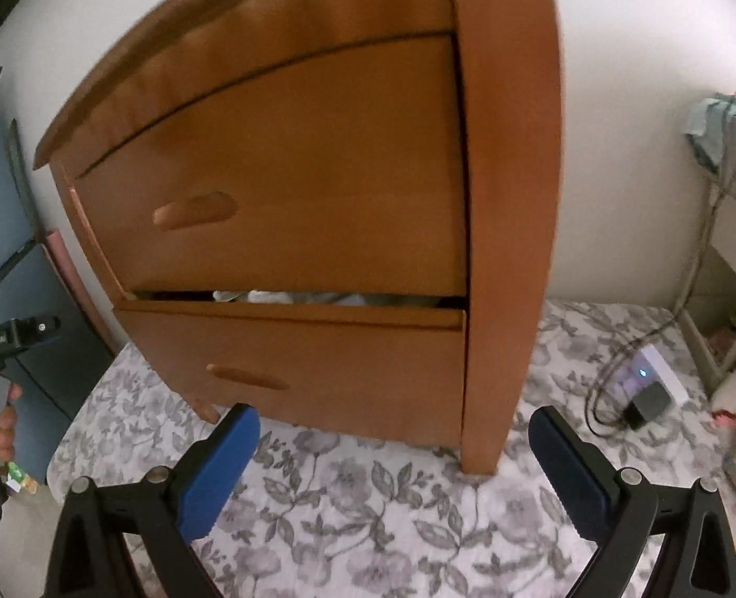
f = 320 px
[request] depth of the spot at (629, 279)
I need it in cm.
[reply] The spot at (629, 279) sits about 47.6 cm away.
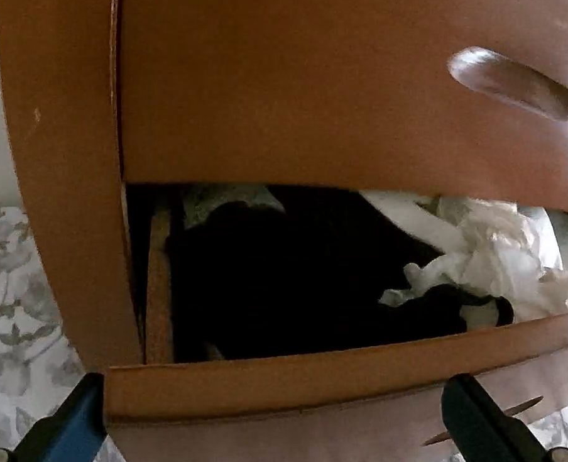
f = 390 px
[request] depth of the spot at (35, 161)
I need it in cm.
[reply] The spot at (35, 161) sits about 13.2 cm away.
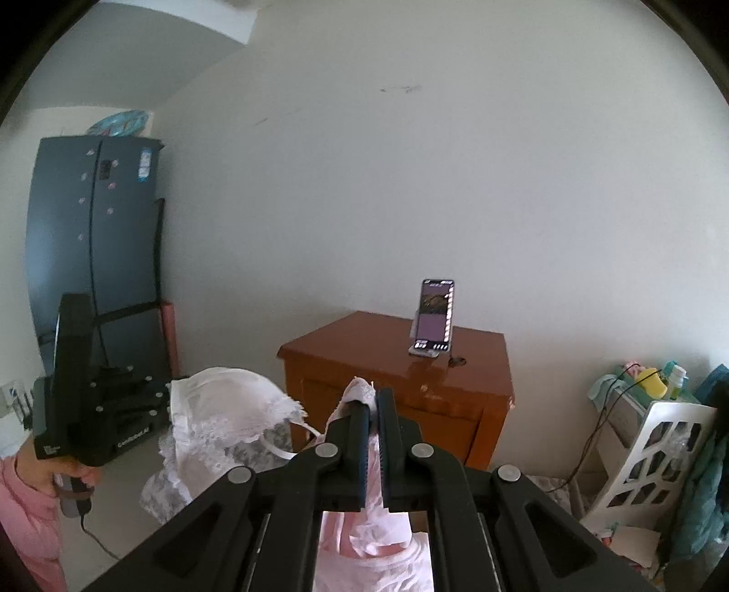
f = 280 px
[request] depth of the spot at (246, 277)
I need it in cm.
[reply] The spot at (246, 277) sits about 105.0 cm away.
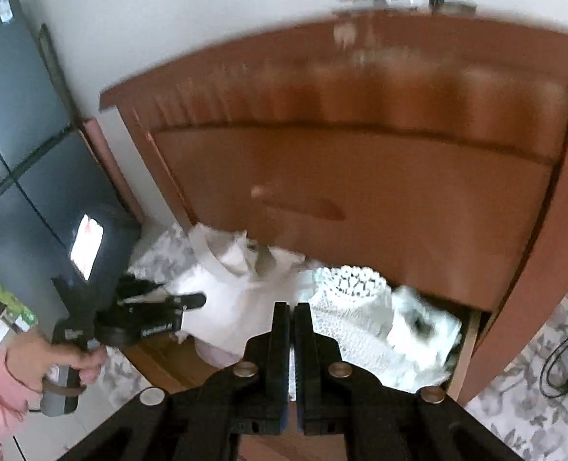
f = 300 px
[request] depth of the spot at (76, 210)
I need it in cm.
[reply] The spot at (76, 210) sits about 130.1 cm away.
